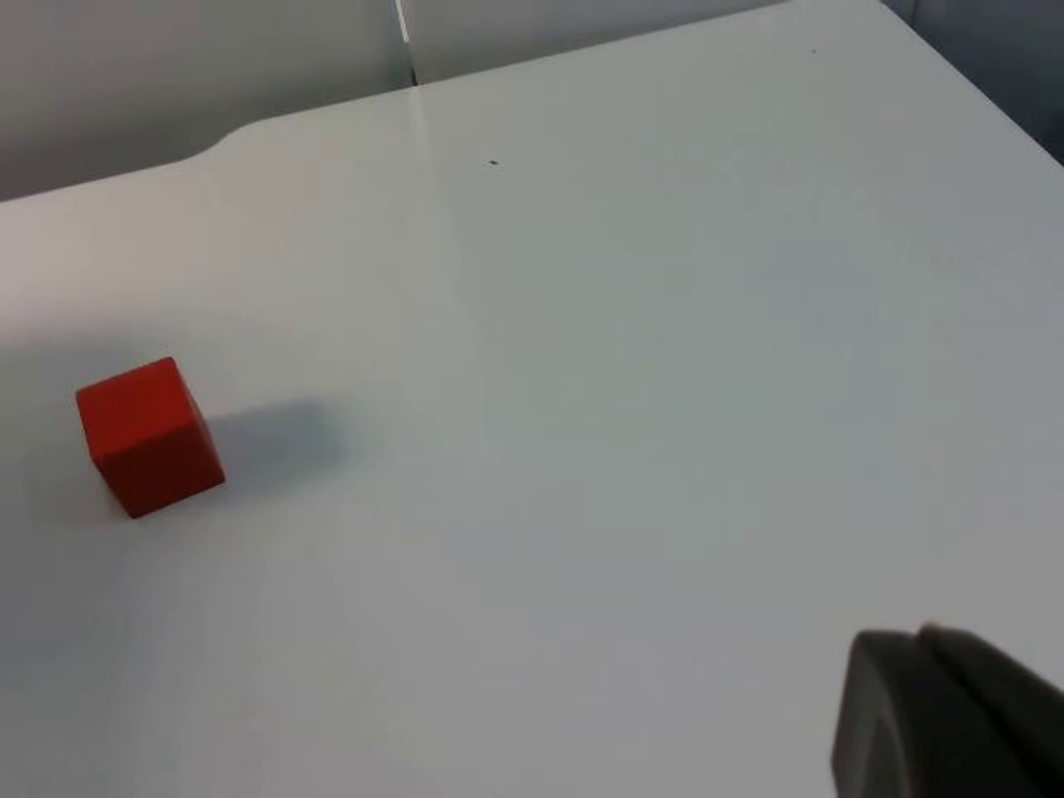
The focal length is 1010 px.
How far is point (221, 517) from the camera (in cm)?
50.6
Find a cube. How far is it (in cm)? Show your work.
Pixel: (150, 438)
Edge pixels: (121, 374), (172, 502)
Span in the image = √((172 − 121)² + (502 − 374)²) = 138 px
Physical span ≈ 6.8 cm
Depth = focal length × physical span ÷ span in the image = 1010 × 6.8 ÷ 138 = 49.8 cm
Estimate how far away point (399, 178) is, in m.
0.683
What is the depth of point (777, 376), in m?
0.536
